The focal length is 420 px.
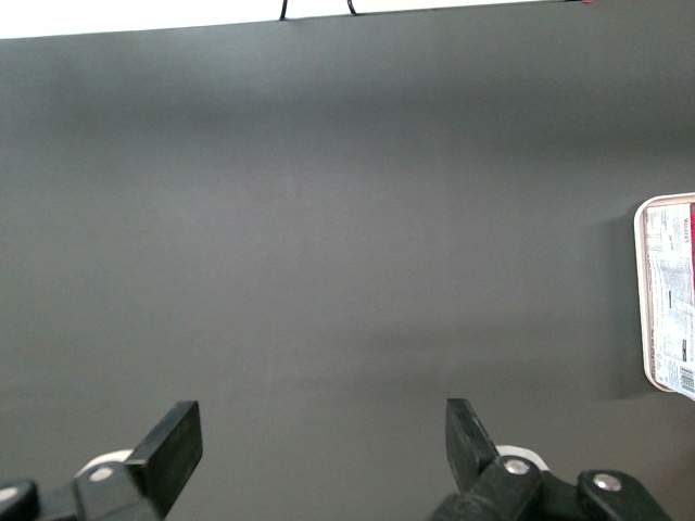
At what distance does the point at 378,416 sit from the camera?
0.590m

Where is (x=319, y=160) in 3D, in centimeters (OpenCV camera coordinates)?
(-4.1, -14.3, 56.6)

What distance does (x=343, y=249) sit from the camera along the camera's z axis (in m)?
0.574

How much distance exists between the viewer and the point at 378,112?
0.561 meters

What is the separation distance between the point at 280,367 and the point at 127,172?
0.339 meters

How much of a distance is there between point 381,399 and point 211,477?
0.272 meters

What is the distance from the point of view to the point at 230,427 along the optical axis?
1.945 feet

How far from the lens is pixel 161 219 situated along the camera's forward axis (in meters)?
0.574

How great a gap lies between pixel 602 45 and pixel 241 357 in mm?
642

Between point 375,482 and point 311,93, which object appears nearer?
point 311,93

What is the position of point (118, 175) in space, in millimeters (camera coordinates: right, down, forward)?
(-316, -124, 571)

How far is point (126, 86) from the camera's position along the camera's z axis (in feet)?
1.850

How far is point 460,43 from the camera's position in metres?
0.556

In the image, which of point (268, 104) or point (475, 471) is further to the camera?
point (268, 104)

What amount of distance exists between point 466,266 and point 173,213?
40.6cm

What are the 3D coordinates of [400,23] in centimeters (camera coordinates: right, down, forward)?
(6.6, -32.2, 55.6)

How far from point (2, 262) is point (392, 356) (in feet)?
1.676

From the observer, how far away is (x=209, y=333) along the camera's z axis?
22.95 inches

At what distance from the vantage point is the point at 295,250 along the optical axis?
57.5 cm

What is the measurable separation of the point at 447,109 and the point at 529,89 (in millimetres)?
111
